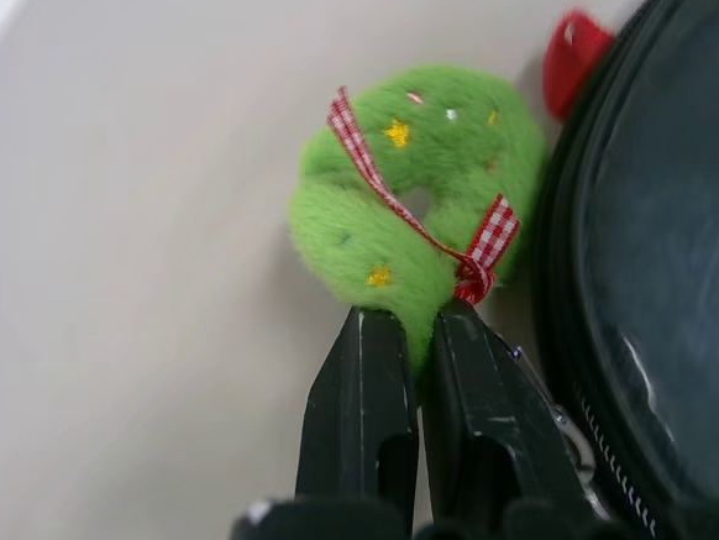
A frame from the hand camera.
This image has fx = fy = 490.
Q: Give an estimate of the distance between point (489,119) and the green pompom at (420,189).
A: 2 cm.
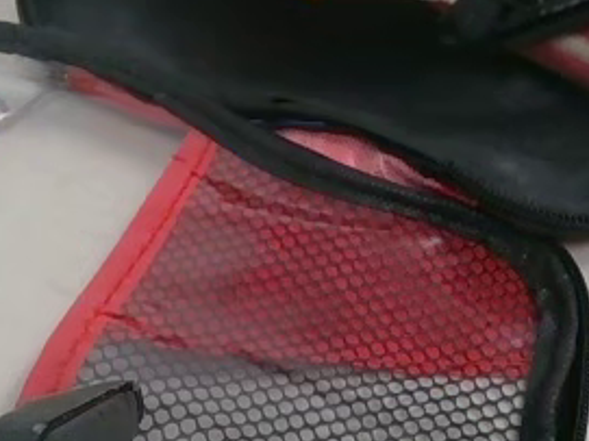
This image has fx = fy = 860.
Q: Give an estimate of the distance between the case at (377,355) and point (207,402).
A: 4 cm.
